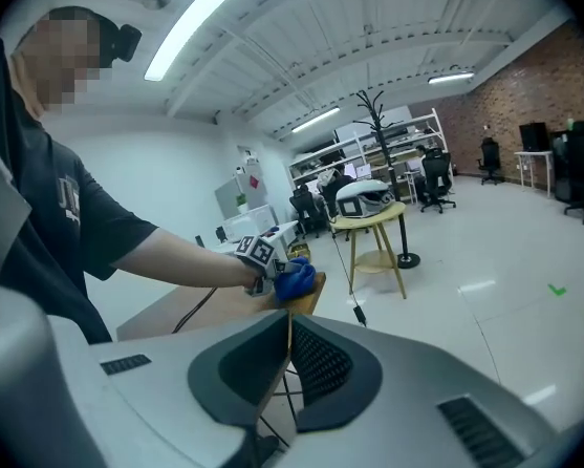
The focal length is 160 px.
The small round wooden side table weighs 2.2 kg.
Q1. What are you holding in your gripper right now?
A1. My gripper isn't holding anything.

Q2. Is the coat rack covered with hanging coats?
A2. No, the coat rack has no coats hanging on it.

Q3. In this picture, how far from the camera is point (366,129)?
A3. 13.5 feet

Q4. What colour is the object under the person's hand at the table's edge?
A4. Blue

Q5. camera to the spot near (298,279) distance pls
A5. 1.4 feet

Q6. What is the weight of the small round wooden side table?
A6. The small round wooden side table weighs 2.2 kg.

